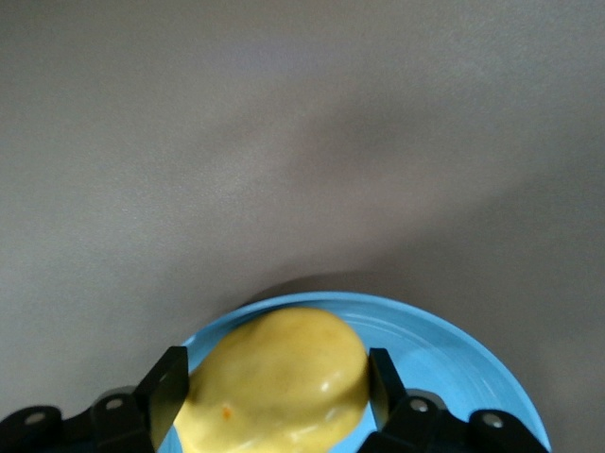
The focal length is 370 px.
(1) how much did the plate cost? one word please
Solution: unknown
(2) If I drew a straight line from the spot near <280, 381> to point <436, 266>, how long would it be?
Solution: A straight line from the spot near <280, 381> to point <436, 266> would be 9.0 centimetres long.
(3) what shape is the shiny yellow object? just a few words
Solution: rounded and slightly lumpy
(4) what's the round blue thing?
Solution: a blue plate
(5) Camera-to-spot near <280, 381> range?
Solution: The distance between the camera and the spot near <280, 381> comes out to 13.5 centimetres.
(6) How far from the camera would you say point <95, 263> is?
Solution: Point <95, 263> sits 18.4 centimetres from the camera.
